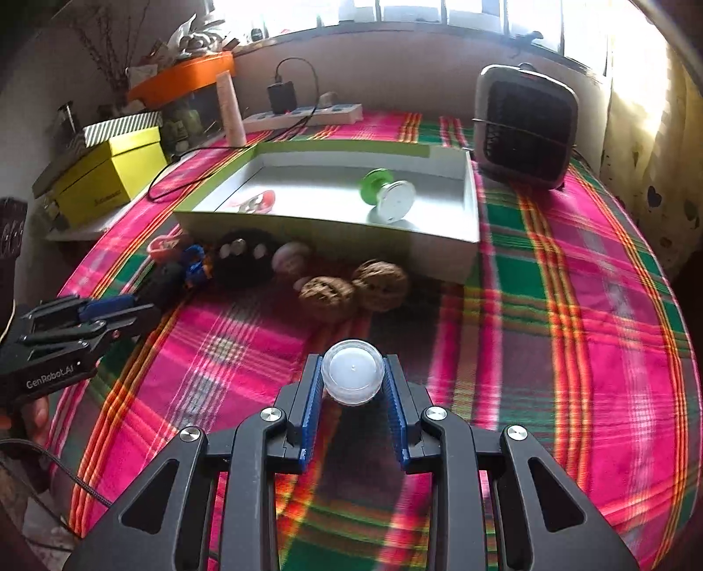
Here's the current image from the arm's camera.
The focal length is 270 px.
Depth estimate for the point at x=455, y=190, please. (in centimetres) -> about 23.4 centimetres
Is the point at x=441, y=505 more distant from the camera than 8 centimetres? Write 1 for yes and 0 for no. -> 0
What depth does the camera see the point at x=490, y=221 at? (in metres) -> about 0.205 metres
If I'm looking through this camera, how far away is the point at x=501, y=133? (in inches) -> about 8.6 inches
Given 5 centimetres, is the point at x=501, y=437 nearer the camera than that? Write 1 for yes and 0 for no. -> 0
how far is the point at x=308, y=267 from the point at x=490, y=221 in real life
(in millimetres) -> about 156 millimetres
